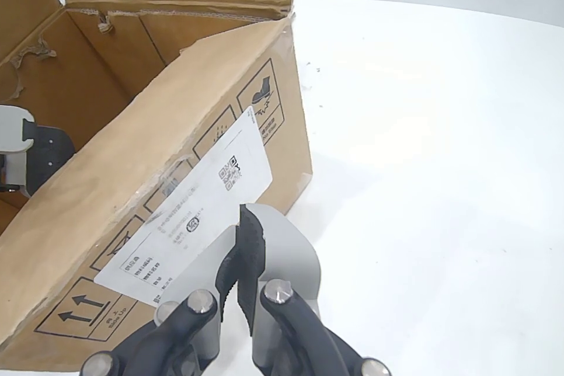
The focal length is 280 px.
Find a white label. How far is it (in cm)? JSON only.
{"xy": [233, 173], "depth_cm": 17.8}
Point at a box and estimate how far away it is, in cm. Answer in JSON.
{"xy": [127, 63], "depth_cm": 29.9}
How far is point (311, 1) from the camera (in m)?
0.420
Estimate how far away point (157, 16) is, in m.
0.221
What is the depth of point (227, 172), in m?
0.172
